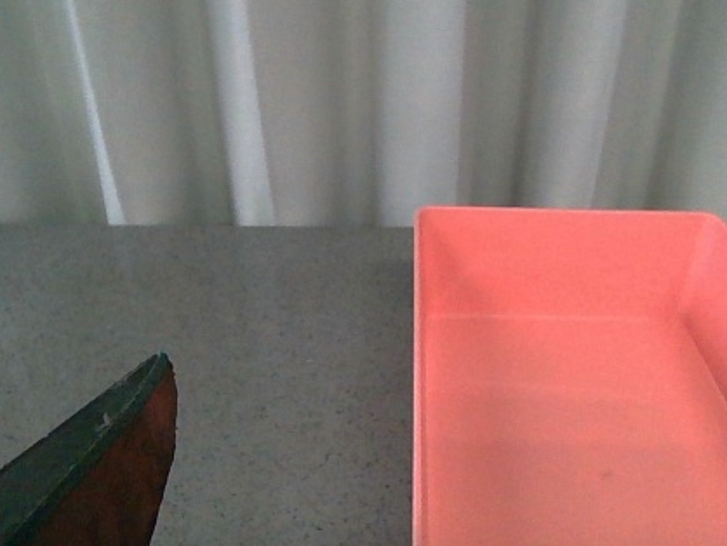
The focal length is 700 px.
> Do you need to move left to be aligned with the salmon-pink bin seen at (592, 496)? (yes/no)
No
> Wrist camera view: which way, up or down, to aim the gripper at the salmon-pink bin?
Down
